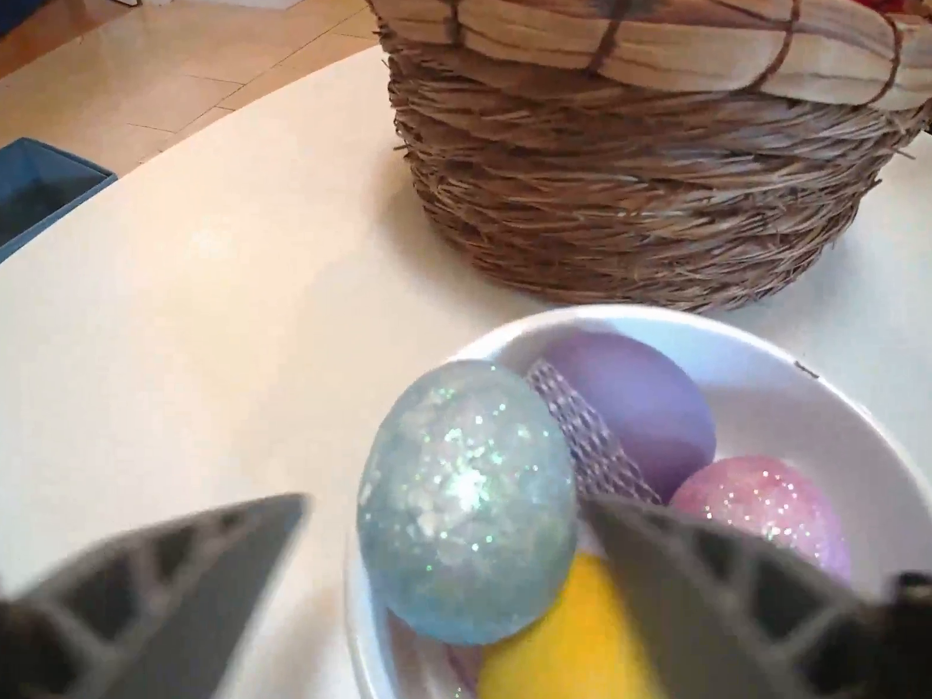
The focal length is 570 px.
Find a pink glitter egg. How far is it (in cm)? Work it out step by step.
Position in the image: (761, 511)
Opposite edges: (694, 473), (842, 532)
Size in pixels = sqrt((842 - 694)**2 + (532 - 473)**2) = 159 px
Physical size ~ 3.4 cm
Distance = focal length * physical size / size in pixels = 570 * 3.4 / 159 = 12.2 cm
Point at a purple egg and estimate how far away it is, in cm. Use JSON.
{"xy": [637, 405], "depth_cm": 13.7}
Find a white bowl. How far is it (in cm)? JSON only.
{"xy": [906, 475], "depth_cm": 12.7}
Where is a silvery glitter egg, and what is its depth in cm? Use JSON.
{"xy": [467, 504], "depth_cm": 9.3}
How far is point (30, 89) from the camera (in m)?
2.15
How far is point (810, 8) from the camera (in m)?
0.13
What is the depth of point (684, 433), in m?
0.14
